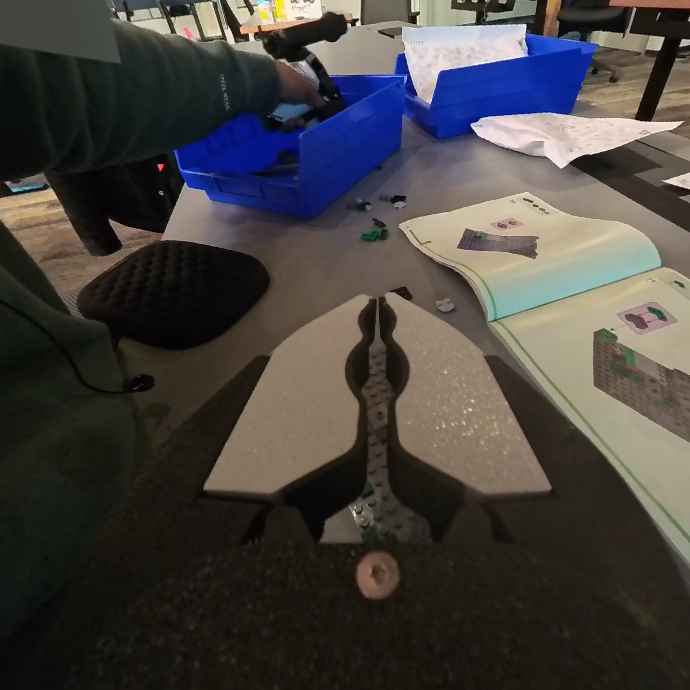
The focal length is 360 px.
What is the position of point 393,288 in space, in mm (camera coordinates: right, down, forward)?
(48, -55, 336)

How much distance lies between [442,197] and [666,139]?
1.232 feet

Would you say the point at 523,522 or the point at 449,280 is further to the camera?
the point at 449,280

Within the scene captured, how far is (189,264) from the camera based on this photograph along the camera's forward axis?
1.279 ft

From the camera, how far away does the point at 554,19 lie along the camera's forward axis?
3.100 meters

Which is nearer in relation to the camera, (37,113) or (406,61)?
(37,113)

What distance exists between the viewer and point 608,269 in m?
0.288

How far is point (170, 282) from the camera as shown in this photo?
1.209ft

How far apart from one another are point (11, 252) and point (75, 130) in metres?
0.183

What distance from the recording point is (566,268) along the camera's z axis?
0.936 ft

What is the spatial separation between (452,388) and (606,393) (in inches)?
8.03

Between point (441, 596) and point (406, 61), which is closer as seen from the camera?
point (441, 596)

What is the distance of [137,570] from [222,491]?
1.5 cm

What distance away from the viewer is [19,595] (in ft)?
0.570

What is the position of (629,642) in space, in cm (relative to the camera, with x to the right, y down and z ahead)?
(3.5, 3.6, 4.3)

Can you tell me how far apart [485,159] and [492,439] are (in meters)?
0.567

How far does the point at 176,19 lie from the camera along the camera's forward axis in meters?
4.817

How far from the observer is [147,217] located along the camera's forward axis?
4.073 feet

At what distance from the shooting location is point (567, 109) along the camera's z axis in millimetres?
592

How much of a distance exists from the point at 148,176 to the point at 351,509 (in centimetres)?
133.0

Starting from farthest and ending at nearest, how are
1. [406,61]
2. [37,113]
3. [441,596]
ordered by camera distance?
1. [406,61]
2. [37,113]
3. [441,596]

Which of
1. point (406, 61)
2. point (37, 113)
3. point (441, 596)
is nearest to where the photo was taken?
point (441, 596)

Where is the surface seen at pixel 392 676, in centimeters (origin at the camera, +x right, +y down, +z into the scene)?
(0.6, 3.7, 4.3)
